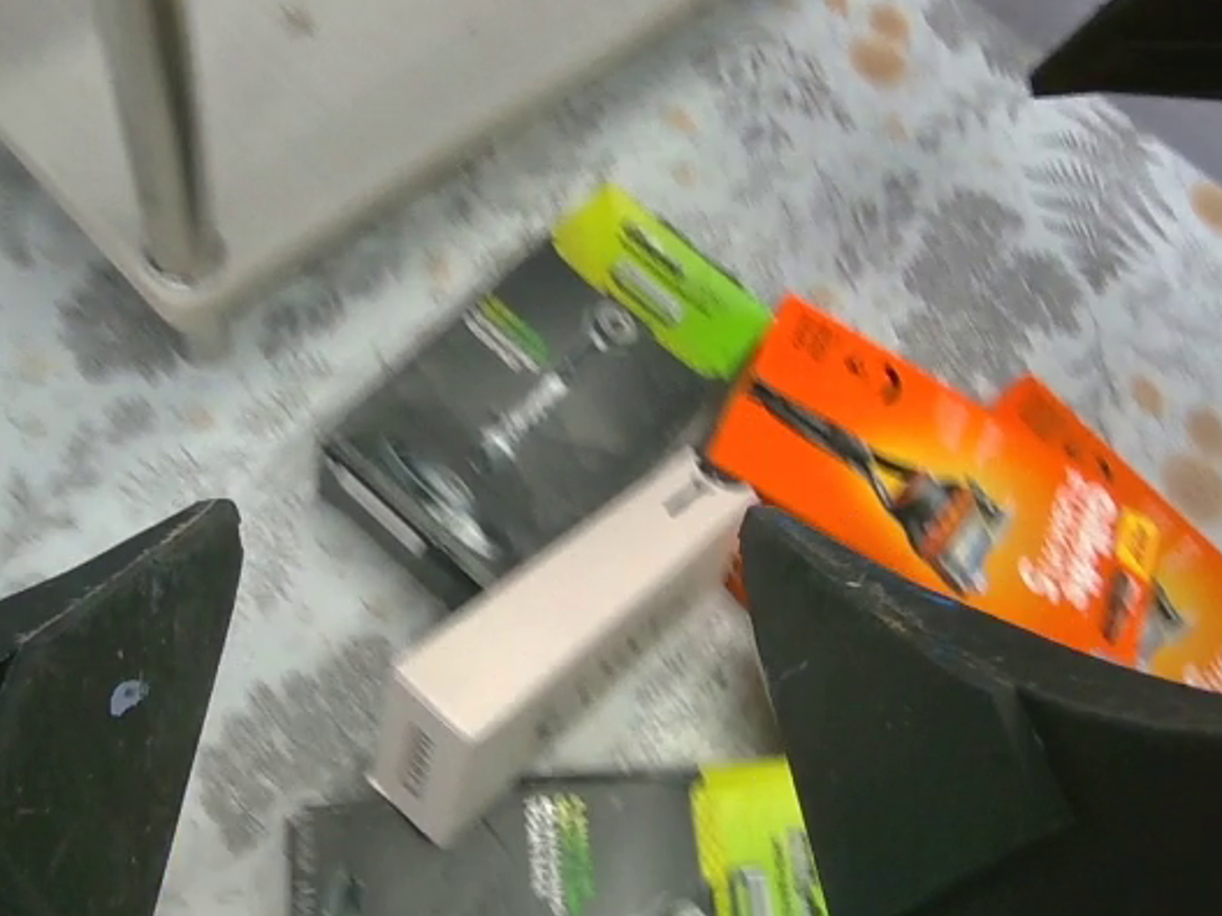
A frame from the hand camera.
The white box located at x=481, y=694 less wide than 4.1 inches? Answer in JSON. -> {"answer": true}
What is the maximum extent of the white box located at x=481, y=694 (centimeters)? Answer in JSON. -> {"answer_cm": 16}
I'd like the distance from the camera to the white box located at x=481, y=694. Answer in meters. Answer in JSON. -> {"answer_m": 0.26}
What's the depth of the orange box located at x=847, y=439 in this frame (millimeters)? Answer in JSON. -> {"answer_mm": 383}
